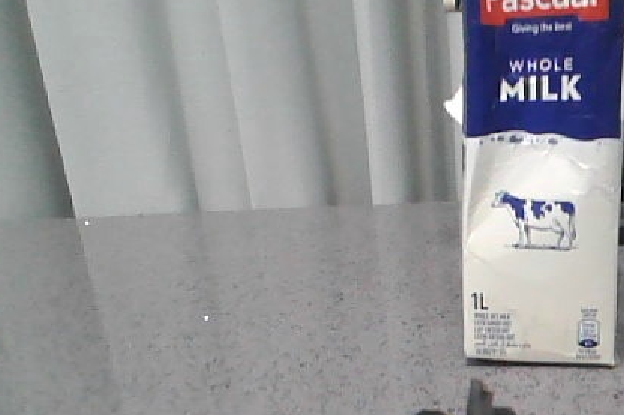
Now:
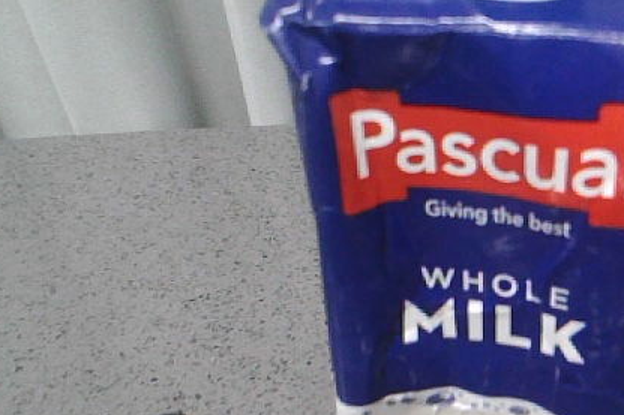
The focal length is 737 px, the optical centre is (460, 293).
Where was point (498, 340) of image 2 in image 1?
[543, 98]
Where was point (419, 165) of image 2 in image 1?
[510, 8]
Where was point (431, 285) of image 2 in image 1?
[513, 70]
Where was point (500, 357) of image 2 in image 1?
[543, 109]
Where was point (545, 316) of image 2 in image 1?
[563, 77]
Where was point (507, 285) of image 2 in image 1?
[546, 64]
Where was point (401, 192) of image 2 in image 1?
[502, 22]
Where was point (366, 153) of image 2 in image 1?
[490, 2]
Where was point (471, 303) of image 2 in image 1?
[531, 78]
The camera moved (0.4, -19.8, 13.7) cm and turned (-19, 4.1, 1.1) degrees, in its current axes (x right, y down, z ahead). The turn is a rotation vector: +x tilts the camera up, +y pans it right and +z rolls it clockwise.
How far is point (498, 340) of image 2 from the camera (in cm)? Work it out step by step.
Match in image 1: (543, 98)
Lens distortion: small
Without the rotation = (543, 98) rotated by (19, -4.1, -1.1) degrees = (492, -200)
Shift in y = -200 - 340 = -540 px
Pixels from centre = -200 - 293 = -493 px
Depth = (focal length · move down - pixels from centre · move ahead) / shift = (737 · (-19.8) - (-493) · 13.7) / (-540) = (-14592.6 - (-6754.1)) / (-540) = -7838.5 / (-540) = 14.5 cm
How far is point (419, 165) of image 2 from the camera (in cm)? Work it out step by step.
Match in image 1: (510, 8)
Lens distortion: small
Without the rotation = (510, 8) rotated by (19, -4.1, -1.1) degrees = (452, -328)
Shift in y = -328 - 165 = -493 px
Pixels from centre = -328 - 293 = -621 px
Depth = (focal length · move down - pixels from centre · move ahead) / shift = (737 · (-19.8) - (-621) · 13.7) / (-493) = (-14592.6 - (-8507.7)) / (-493) = -6084.9 / (-493) = 12.3 cm
